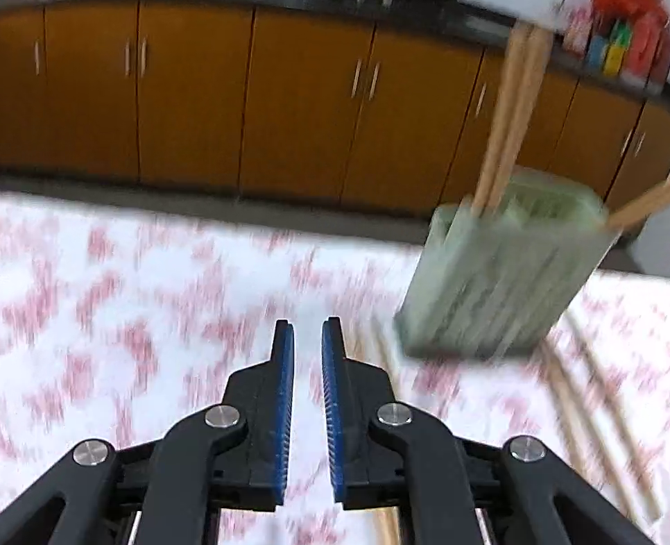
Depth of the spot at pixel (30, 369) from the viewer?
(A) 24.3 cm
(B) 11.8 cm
A
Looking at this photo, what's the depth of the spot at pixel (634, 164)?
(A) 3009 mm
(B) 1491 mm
B
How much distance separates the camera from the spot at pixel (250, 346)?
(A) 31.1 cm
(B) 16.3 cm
A
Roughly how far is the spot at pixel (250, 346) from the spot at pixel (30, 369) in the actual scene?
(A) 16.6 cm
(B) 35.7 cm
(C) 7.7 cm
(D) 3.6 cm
A
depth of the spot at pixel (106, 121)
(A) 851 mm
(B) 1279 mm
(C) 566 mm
B
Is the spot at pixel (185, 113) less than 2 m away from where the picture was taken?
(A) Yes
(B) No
A
